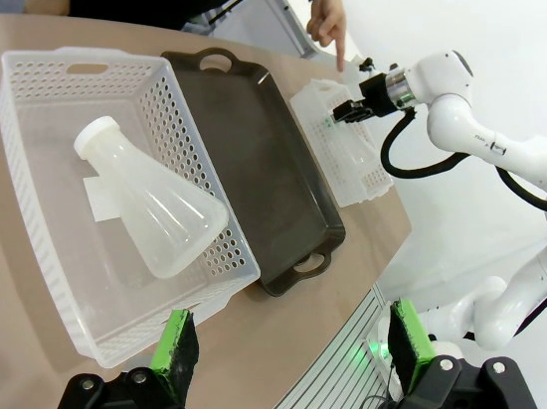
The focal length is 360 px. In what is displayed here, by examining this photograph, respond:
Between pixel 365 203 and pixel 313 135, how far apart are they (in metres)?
0.26

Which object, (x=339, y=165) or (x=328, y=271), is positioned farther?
(x=339, y=165)

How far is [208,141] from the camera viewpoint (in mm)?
533

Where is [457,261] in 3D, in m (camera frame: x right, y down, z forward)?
(0.867, 0.263, 1.519)

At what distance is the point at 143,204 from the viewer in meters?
0.33

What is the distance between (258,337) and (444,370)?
40.1 centimetres

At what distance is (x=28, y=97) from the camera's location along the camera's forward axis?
12.15 inches

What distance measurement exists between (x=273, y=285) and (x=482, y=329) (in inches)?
23.11

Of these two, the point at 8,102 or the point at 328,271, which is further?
the point at 328,271

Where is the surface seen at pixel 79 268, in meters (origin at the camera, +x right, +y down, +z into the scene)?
(-0.194, 0.061, 0.317)

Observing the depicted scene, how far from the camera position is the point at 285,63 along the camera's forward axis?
863mm

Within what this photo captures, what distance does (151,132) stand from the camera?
0.44 meters

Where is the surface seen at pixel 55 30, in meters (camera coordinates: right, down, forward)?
(-0.289, -0.233, 0.374)

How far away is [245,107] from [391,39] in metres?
1.29

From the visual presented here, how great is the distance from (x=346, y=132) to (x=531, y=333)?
1.32 meters

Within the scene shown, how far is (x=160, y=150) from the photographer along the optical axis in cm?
43.5

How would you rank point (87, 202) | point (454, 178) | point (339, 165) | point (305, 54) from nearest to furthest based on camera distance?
point (87, 202)
point (339, 165)
point (305, 54)
point (454, 178)

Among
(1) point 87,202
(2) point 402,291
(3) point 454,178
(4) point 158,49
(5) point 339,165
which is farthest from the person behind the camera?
(2) point 402,291

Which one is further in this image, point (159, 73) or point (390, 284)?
point (390, 284)

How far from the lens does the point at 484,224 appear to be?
1432 mm

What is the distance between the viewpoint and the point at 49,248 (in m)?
0.24

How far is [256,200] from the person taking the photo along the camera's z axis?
571 mm

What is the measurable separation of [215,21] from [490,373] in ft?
8.38
